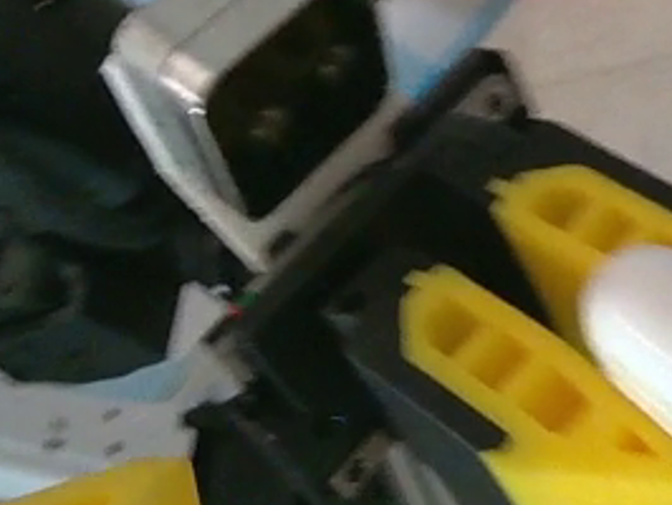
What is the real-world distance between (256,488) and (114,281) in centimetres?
26.9

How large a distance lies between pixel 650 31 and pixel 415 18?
0.764 ft

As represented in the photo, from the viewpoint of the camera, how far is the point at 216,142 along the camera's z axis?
0.541ft

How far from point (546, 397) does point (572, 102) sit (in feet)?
1.63

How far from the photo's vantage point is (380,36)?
0.18m

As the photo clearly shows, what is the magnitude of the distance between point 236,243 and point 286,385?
32 millimetres

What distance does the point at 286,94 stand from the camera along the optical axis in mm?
171

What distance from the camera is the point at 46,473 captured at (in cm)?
49.8

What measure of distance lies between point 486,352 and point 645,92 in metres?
0.46

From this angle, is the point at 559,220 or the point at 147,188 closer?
the point at 559,220

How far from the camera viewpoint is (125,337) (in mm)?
304

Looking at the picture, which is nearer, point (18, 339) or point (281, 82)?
point (281, 82)

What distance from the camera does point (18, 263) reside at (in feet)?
0.98

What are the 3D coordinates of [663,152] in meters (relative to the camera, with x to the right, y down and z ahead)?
(0.190, -0.057, 0.559)

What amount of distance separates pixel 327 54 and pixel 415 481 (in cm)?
47.5

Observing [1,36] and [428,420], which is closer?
[428,420]

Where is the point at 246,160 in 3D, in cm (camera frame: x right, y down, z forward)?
(-1.5, -1.6, 17.4)

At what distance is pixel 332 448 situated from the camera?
0.22 metres

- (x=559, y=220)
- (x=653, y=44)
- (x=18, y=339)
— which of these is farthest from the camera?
(x=653, y=44)

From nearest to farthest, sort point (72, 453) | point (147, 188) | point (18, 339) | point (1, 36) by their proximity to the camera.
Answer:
point (1, 36) < point (147, 188) < point (18, 339) < point (72, 453)

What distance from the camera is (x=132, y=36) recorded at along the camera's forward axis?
16.2 cm

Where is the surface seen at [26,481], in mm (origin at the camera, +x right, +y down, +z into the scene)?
(-143, 105, 497)

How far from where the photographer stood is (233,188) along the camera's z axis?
0.579 ft
